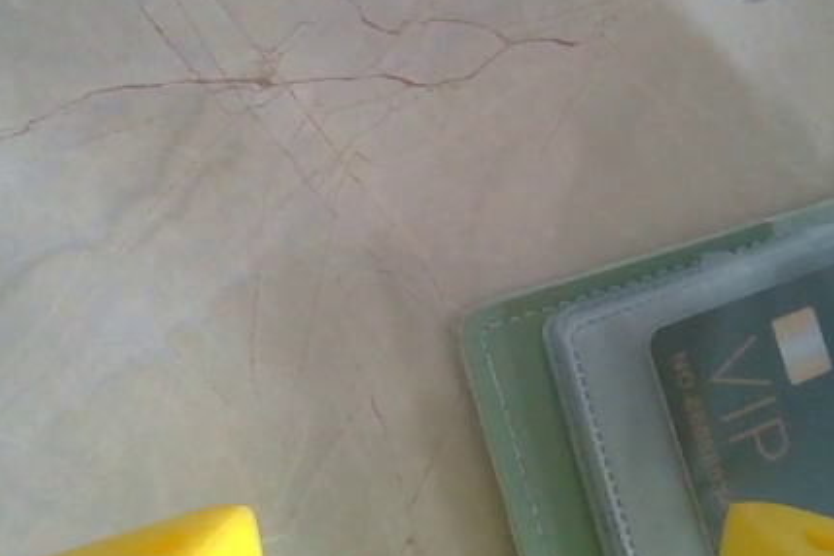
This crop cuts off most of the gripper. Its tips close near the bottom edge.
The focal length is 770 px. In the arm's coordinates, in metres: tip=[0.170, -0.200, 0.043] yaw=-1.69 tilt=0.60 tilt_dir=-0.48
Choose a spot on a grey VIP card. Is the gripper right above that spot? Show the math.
Grey VIP card: pixel (778, 380)
Where the gripper would land: (446, 498)
Gap right in the picture: about 0.052 m
Gap up in the picture: about 0.018 m
Picture right, in the arm's axes = (cos(yaw), sin(yaw)) = (cos(-1.69), sin(-1.69)) = (-0.119, -0.993)
Picture up, in the arm's axes = (-sin(yaw), cos(yaw)) = (0.993, -0.119)
Move = gap right * picture right + gap up * picture up = 0.052 * (-0.119, -0.993) + 0.018 * (0.993, -0.119) = (0.012, -0.054) m
Target = tip + move = (0.170, -0.200) + (0.012, -0.054) = (0.182, -0.254) m
Length of the move = sqrt(0.012^2 + (-0.054)^2) = 0.055 m
Lined up (within 0.02 m)? 0.055 >= 0.02, so no
